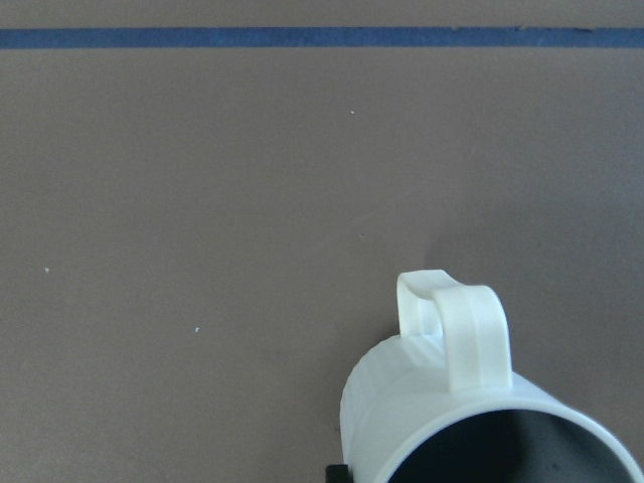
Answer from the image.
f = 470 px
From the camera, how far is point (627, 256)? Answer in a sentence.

Point (627, 256) lies at roughly 0.227 m from the camera.

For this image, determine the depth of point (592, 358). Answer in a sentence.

Point (592, 358) lies at roughly 0.227 m from the camera.

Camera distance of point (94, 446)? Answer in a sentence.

Point (94, 446) sits 0.228 m from the camera.

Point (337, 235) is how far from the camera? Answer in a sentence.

In this image, the depth of point (337, 235) is roughly 0.227 m.

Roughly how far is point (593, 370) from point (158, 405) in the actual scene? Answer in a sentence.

The Euclidean distance from point (593, 370) to point (158, 405) measures 0.212 m.

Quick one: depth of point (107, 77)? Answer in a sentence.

The distance between the camera and point (107, 77) comes out to 0.228 m.

